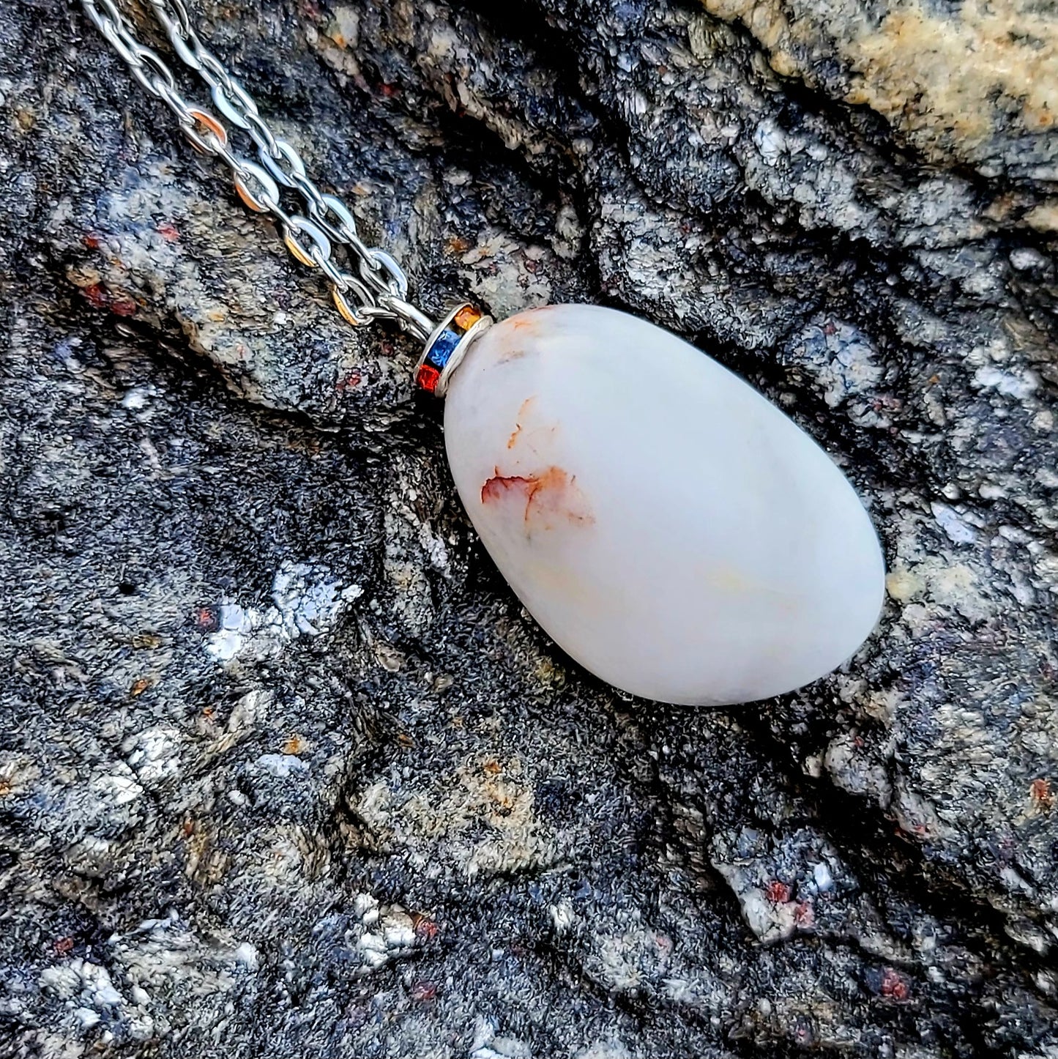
What's the z-distance of the metal bail at 449,346 from the camera? That's 3.4 in.
Could you estimate how far the oval gemstone at 657,508 is from the camera? 3.2 in.
I'd like the distance from the camera to point 1007,808. Somewhere near 3.3 in.
Find the depth of point 78,696. The camera is 3.3 in from point 78,696.
Depth reading at point 236,126? I'd estimate 3.3 in.
